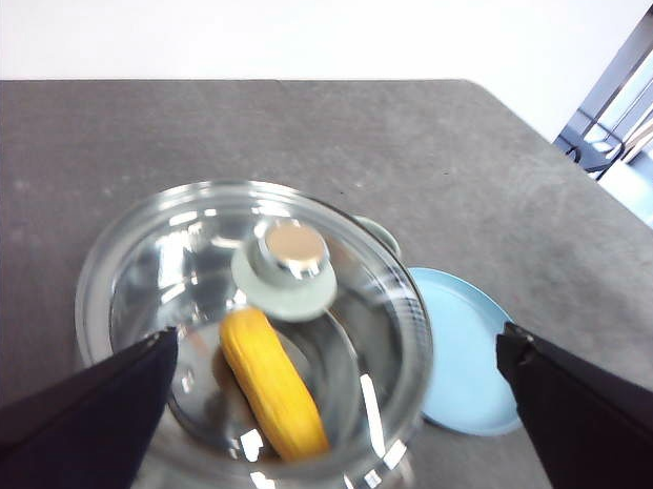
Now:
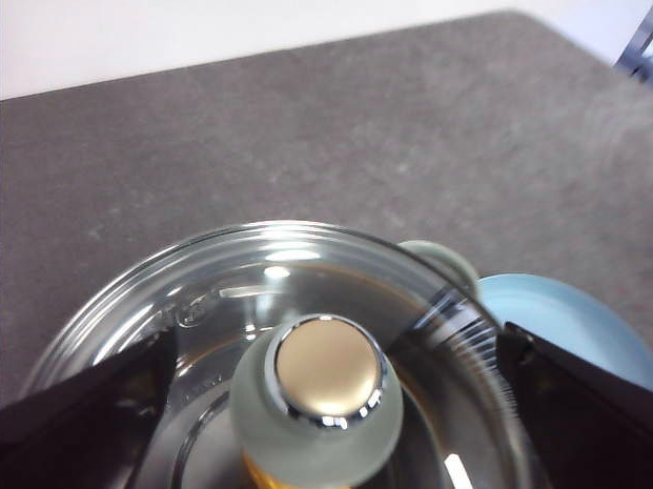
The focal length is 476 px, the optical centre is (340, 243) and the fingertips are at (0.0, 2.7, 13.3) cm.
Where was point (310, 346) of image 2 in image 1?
[286, 235]
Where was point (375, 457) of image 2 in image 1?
[314, 307]
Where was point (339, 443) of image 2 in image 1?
[294, 295]
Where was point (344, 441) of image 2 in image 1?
[297, 294]
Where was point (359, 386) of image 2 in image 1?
[310, 259]
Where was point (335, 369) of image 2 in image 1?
[299, 249]
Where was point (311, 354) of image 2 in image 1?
[286, 240]
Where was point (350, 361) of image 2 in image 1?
[307, 247]
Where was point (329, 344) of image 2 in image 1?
[297, 237]
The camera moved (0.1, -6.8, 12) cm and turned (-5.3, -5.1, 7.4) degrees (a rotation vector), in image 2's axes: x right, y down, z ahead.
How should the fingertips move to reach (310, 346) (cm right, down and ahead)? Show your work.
Same point in image 1: (286, 235)
Lens distortion: small
Corrected for the turn = (286, 235) rotated by (5.3, 5.1, -7.4) degrees = (325, 195)
Shift in y = 195 - 346 = -151 px
Pixels from centre = 195 - 243 = -48 px
Depth = (focal length * move down - pixels from centre * move ahead) / shift = (476 * (-6.8) - (-48) * 12) / (-151) = (-3236.8 - (-576)) / (-151) = -2660.8 / (-151) = 17.6 cm
Right of the camera = (x - centre x) * depth / focal length = (310 - 340) * 17.6 / 476 = -1.1 cm
Down from the camera = (y - centre y) * depth / focal length = (346 - 243) * 17.6 / 476 = 3.8 cm
From the fingertips = (right, down, depth) - fingertips = (-1.1, 3.8, 17.6) - (0.0, 2.7, 13.3) = (-1.1, 1.1, 4.3) cm
Would the fingertips close on that exact spot? no
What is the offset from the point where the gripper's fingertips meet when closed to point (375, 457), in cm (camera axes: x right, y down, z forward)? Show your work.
Same point in image 1: (314, 307)
Lens distortion: small
Corrected for the turn = (314, 307) rotated by (5.3, 5.1, -7.4) degrees = (362, 263)
Shift in y = 263 - 457 = -194 px
Pixels from centre = 263 - 243 = 20 px
Depth = (focal length * move down - pixels from centre * move ahead) / shift = (476 * (-6.8) - 20 * 12) / (-194) = (-3236.8 - 240) / (-194) = -3476.8 / (-194) = 17.9 cm
Right of the camera = (x - centre x) * depth / focal length = (375 - 340) * 17.9 / 476 = 1.3 cm
Down from the camera = (y - centre y) * depth / focal length = (457 - 243) * 17.9 / 476 = 8.0 cm
From the fingertips = (right, down, depth) - fingertips = (1.3, 8.0, 17.9) - (0.0, 2.7, 13.3) = (1.3, 5.3, 4.6) cm
Would the fingertips close on that exact spot? no
